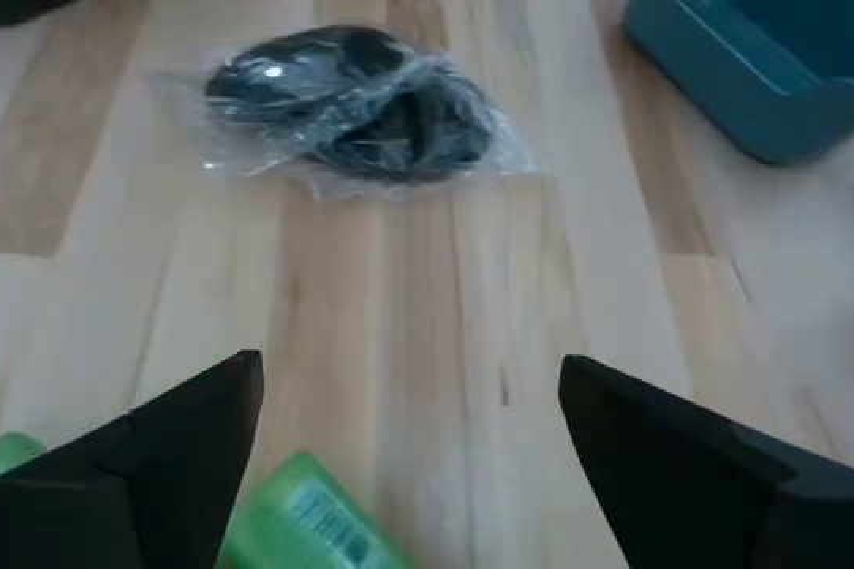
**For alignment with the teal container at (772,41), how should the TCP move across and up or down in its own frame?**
24.4 centimetres to the right, 8.8 centimetres up.

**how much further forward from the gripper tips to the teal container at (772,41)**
About 25.6 centimetres.

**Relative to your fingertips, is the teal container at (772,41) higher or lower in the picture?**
Higher.

